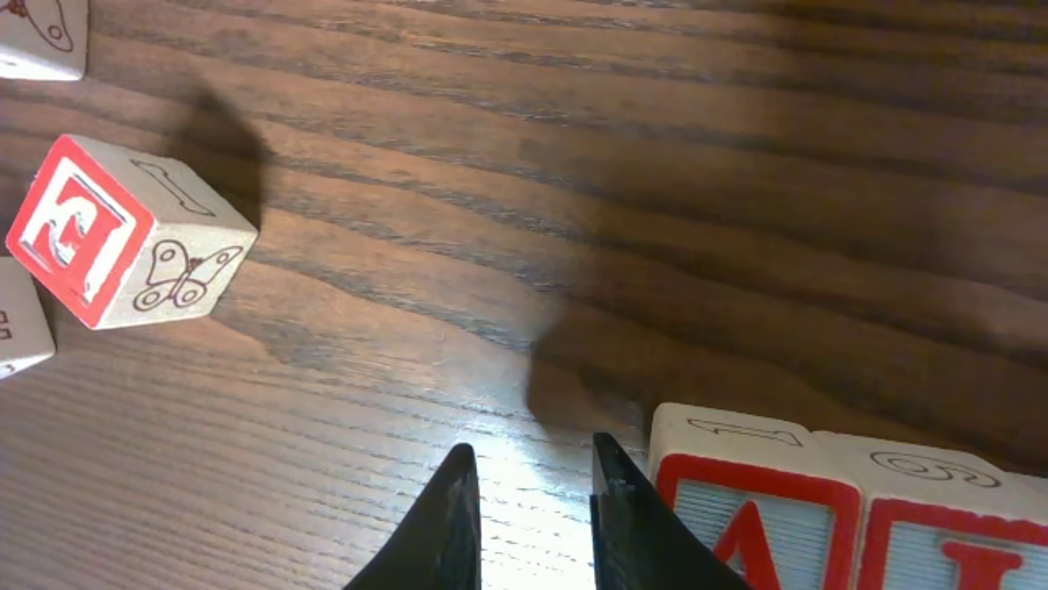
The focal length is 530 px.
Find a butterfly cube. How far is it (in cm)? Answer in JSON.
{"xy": [133, 240], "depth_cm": 10.4}
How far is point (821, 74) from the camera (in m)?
0.102
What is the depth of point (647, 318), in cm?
11.2
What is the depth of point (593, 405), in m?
0.116
